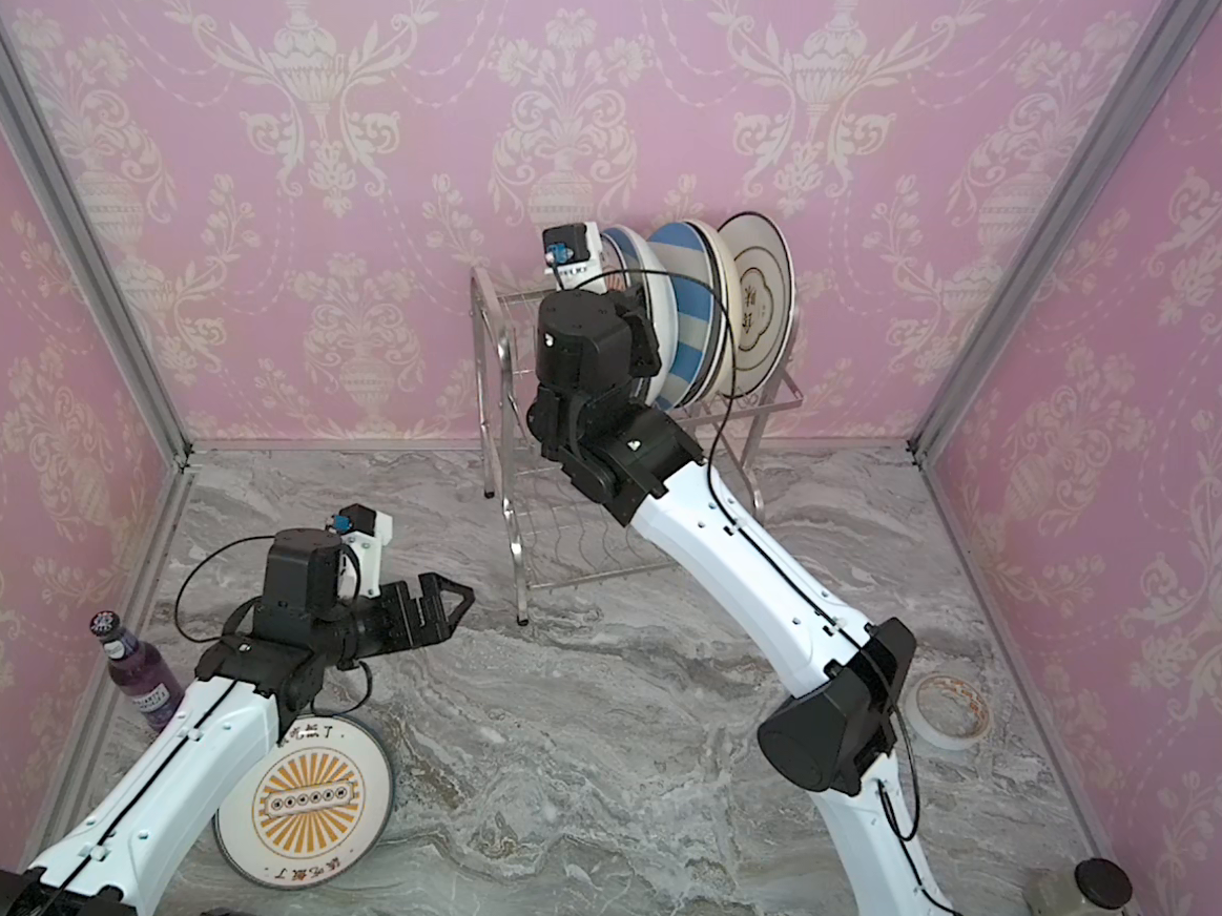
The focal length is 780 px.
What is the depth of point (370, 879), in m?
0.832
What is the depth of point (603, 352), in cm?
55.5
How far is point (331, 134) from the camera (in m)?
0.900
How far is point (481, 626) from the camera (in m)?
1.031
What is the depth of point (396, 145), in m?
0.909
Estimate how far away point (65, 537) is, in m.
0.987
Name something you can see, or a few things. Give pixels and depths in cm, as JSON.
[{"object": "tape roll", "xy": [947, 710], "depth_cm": 95.2}]
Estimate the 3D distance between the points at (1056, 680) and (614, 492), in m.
0.755
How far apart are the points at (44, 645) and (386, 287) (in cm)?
61.9
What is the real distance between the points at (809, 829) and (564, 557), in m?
0.454
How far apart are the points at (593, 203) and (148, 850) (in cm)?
83.2
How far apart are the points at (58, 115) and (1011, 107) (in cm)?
107.2
